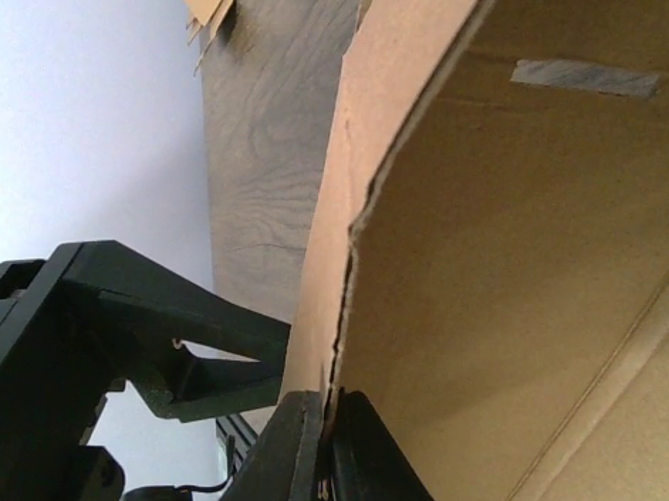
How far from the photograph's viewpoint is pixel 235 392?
0.169 metres

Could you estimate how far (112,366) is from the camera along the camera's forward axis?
0.172 m

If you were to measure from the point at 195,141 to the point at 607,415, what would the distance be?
2.175 feet

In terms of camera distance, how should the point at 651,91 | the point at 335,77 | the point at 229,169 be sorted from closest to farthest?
the point at 651,91, the point at 335,77, the point at 229,169

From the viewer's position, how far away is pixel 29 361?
137 millimetres

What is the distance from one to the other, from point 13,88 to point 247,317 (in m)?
0.650

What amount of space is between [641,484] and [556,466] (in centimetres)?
2.2

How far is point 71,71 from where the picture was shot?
2.200ft

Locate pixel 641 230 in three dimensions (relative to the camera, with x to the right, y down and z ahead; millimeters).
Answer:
(72, -5, 131)

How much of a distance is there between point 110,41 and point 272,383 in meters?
0.667

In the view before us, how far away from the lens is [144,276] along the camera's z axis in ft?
0.502

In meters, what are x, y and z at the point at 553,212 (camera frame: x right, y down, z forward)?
(0.049, -0.009, 0.124)

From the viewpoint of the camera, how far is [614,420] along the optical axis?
15.7cm

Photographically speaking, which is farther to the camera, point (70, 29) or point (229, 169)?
point (70, 29)

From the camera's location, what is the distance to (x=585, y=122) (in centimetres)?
11.4

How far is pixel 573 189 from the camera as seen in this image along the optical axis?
122 millimetres

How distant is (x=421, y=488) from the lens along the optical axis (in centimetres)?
6.3

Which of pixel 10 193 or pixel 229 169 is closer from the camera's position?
pixel 229 169

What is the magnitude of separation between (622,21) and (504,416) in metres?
0.104

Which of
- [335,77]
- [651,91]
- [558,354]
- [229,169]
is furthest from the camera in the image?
[229,169]

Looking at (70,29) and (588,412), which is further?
(70,29)

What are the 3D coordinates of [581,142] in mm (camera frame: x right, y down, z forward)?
(52, -23, 116)

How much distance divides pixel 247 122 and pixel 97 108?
30.0 cm
